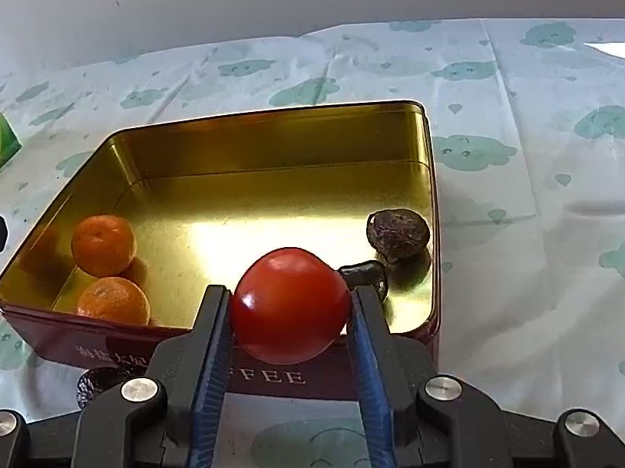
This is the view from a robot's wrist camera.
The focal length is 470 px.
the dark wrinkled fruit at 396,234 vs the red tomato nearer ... red tomato
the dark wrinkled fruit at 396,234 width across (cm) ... 3.3
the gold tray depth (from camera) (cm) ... 33.8
